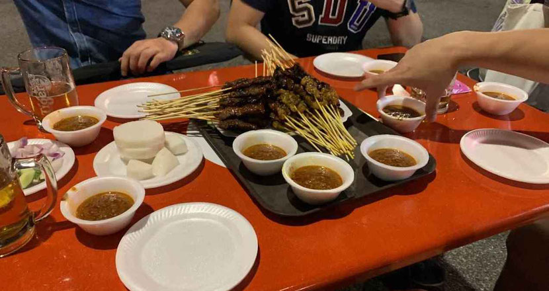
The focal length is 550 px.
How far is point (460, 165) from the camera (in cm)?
91.7
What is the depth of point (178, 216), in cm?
77.4
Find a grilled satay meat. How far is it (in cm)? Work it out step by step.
Location: (245, 124)
Opposite edges: (218, 125), (270, 122)
Apparent span = √((270 − 218)² + (125 − 122)²) = 52 px
Real span ≈ 9.0 cm
Depth = focal length × real span ÷ apparent span = 550 × 9.0 ÷ 52 = 95.2 cm
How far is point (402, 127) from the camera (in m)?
0.991
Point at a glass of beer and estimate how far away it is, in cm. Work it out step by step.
Location: (443, 98)
Opposite edges: (412, 96), (451, 95)
Apparent span = √((451 − 412)² + (96 − 95)²) = 39 px
Real span ≈ 7.6 cm
Depth = focal length × real span ÷ apparent span = 550 × 7.6 ÷ 39 = 107.2 cm
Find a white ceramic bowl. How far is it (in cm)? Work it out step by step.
Location: (98, 188)
Opposite edges: (61, 210), (144, 194)
Apparent span = √((144 − 61)² + (210 − 194)²) = 85 px
Real span ≈ 11.7 cm
Depth = focal length × real span ÷ apparent span = 550 × 11.7 ÷ 85 = 75.7 cm
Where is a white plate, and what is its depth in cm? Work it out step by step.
Location: (235, 134)
Opposite edges: (221, 133), (352, 112)
Apparent span = √((352 − 221)² + (133 − 112)²) = 133 px
Real span ≈ 24.5 cm
Depth = focal length × real span ÷ apparent span = 550 × 24.5 ÷ 133 = 101.3 cm
